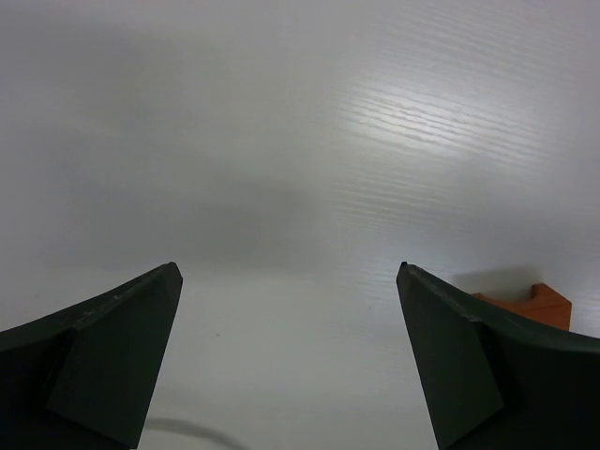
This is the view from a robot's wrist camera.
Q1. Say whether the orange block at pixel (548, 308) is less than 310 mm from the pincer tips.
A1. yes

